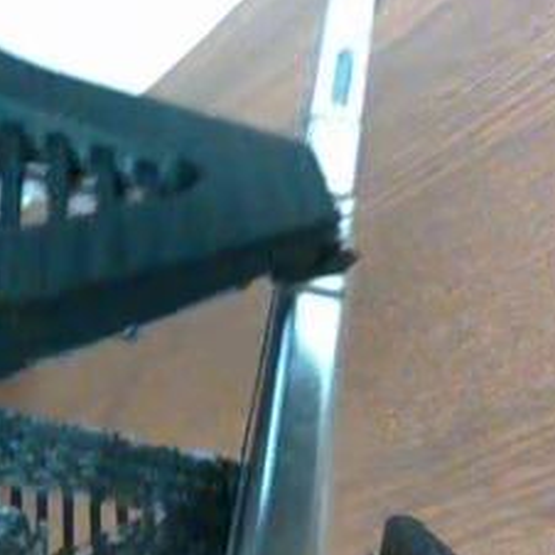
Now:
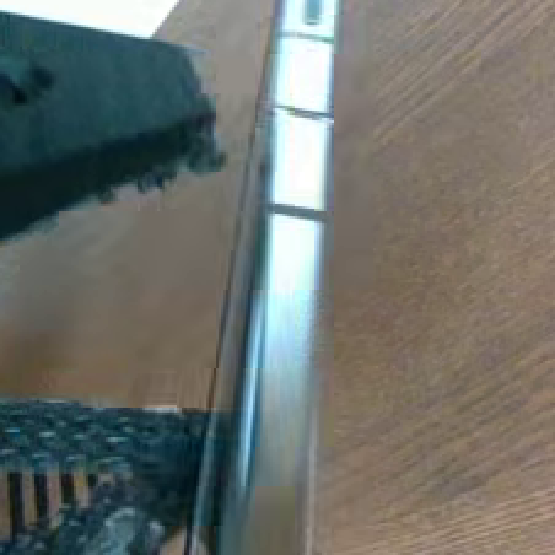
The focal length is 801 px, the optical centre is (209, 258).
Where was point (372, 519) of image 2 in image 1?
out of view
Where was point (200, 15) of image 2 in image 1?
[219, 57]
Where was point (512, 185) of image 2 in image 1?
[510, 266]
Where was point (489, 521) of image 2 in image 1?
out of view
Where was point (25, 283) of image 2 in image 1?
hidden
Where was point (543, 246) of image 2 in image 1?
[535, 329]
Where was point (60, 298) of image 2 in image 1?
hidden
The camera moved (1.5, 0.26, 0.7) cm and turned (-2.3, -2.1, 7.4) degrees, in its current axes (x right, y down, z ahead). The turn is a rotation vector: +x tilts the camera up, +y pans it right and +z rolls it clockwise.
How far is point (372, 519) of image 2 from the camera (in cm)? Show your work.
In image 1: out of view, so can't triangulate
Estimated depth ≈ 35.7 cm
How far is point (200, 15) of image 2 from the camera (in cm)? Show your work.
In image 1: (219, 57)
Lens distortion: small
With the camera's turn undone = (219, 57) rotated by (2.3, 2.1, -7.4) degrees = (220, 21)
Parallax in x = 220 − 200 = 20 px
Pixels from centre = 220 − 209 = 11 px
Depth = (focal length × move right − pixels from centre × move ahead) ÷ parallax = (801 × 1.5 − 11 × 0.7) ÷ 20 = (1201.5 − 7.7) ÷ 20 = 1193.8 ÷ 20 = 59.7 cm
